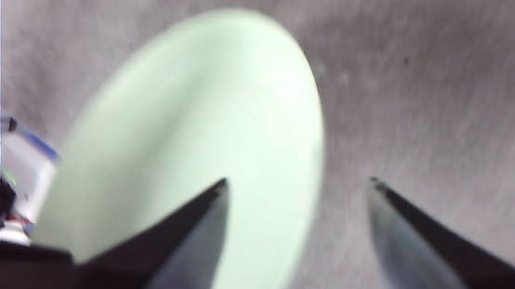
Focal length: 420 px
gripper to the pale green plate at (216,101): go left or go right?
Left.

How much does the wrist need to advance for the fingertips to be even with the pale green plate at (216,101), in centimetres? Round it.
16 centimetres.

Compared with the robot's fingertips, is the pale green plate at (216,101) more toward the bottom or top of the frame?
Top.

